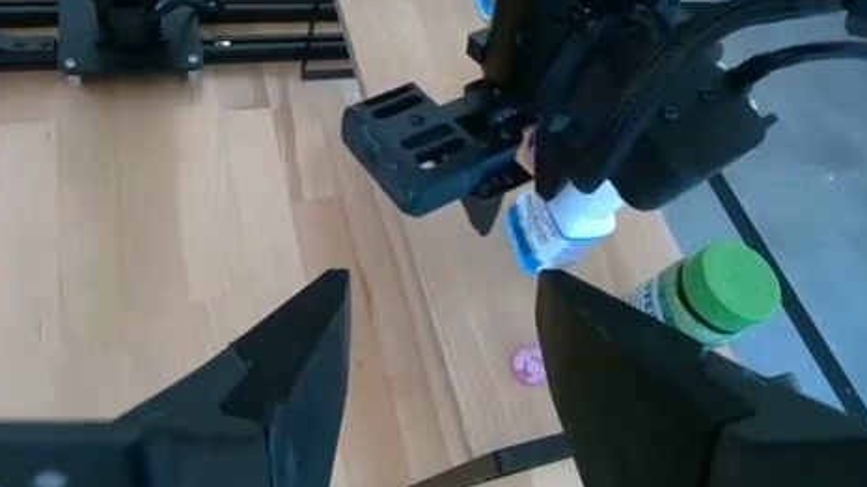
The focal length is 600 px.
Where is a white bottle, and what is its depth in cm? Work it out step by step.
Location: (562, 226)
Opposite edges: (511, 238), (616, 212)
Apparent size = √((616 − 511)² + (238 − 212)²) = 108 px
True size ≈ 6.7 cm
Distance from the camera = focal length × true size ÷ apparent size = 600 × 6.7 ÷ 108 = 37.2 cm
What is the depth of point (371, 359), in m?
0.486
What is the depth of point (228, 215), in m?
0.523
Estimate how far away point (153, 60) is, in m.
0.561
